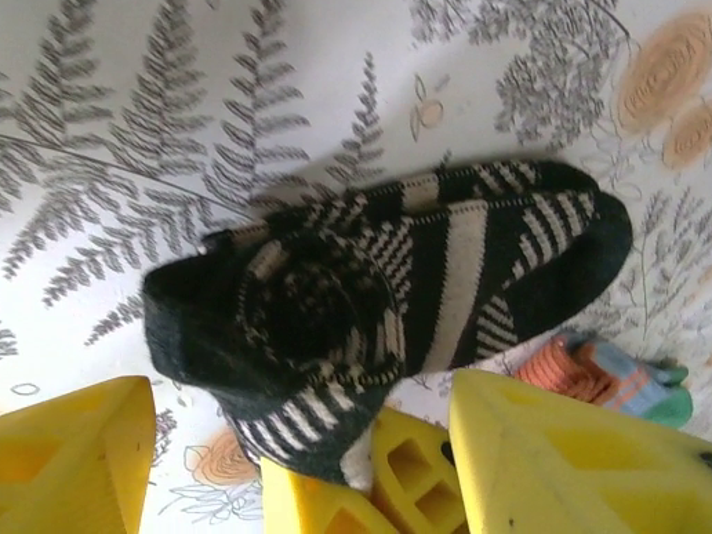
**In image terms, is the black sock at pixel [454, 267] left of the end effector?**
no

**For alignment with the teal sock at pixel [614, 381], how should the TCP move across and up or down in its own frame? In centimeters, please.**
It's 13.6 cm to the right and 9.6 cm down in the gripper's frame.

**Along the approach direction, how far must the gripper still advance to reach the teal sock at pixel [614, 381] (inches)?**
4.1 in from the fingertips.

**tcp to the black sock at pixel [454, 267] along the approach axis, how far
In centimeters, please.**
Looks like 6.6 cm.

